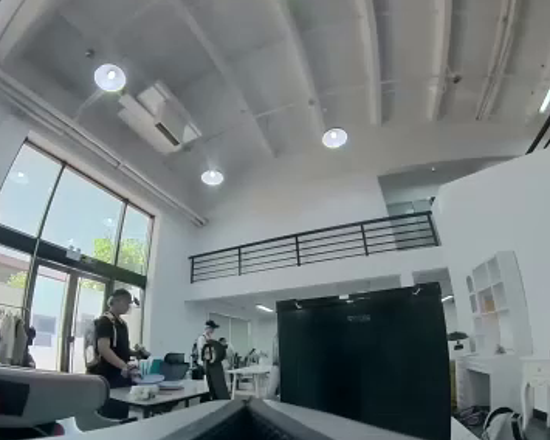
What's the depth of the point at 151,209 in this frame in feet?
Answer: Approx. 17.7 feet
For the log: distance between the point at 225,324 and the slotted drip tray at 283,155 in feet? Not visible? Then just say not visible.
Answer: not visible
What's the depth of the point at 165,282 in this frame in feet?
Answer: Approx. 16.4 feet
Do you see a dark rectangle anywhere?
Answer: Yes
